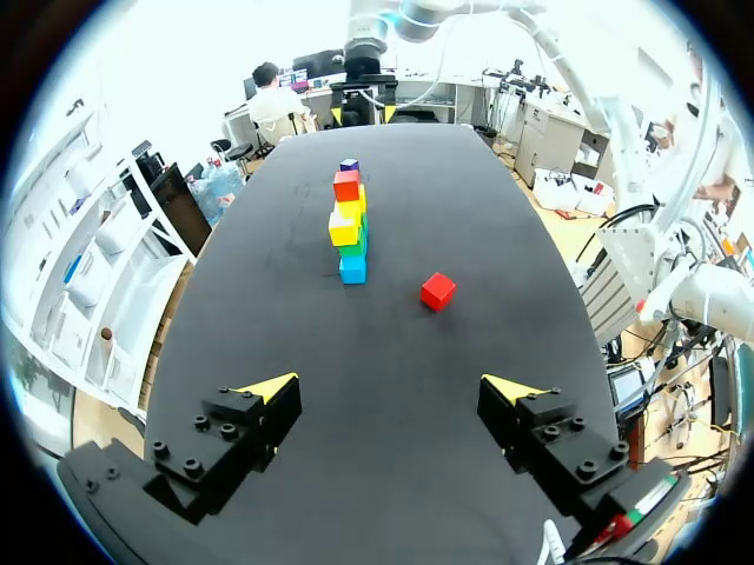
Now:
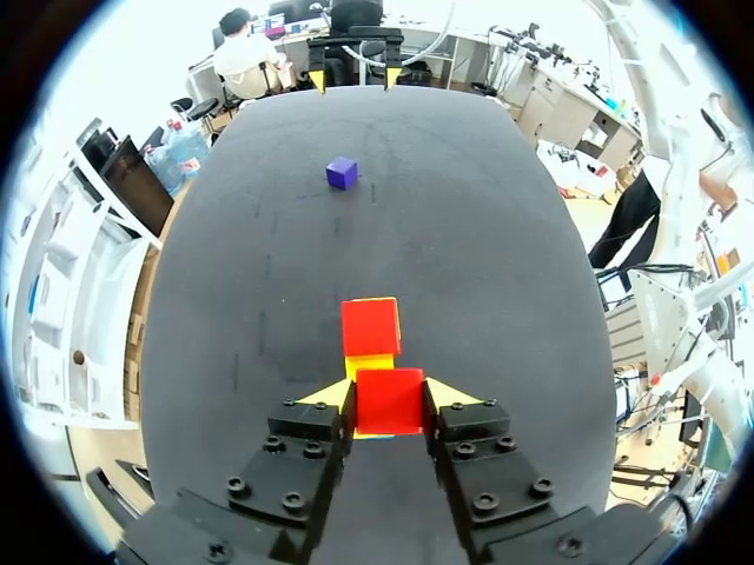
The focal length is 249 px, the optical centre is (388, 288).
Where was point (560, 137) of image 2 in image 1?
[554, 163]
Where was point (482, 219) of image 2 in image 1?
[440, 185]
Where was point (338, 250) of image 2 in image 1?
hidden
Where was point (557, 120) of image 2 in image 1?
[549, 147]
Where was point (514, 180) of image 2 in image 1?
[469, 167]
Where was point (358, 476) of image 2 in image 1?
[338, 314]
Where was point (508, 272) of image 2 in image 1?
[456, 208]
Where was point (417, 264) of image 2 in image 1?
[393, 205]
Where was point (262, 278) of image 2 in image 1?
[297, 216]
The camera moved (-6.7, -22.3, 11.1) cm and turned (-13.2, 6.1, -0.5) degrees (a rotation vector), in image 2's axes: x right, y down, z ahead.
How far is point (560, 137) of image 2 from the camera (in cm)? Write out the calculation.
Same point in image 1: (554, 163)
Lens distortion: too large to triangulate
Depth ≈ 131.8 cm
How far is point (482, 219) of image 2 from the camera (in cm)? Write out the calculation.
Same point in image 1: (440, 185)
Lens distortion: too large to triangulate
Depth ≈ 31.4 cm
